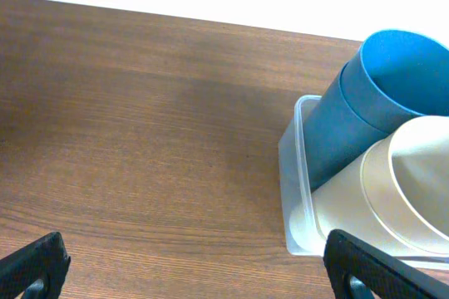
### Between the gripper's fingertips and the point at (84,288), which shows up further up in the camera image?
the gripper's fingertips

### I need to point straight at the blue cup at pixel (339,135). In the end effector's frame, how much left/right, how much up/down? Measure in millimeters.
right by 136 mm; down by 29 mm

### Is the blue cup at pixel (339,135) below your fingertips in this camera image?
no

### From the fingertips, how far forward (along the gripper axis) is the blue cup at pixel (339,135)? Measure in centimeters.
16.7 cm

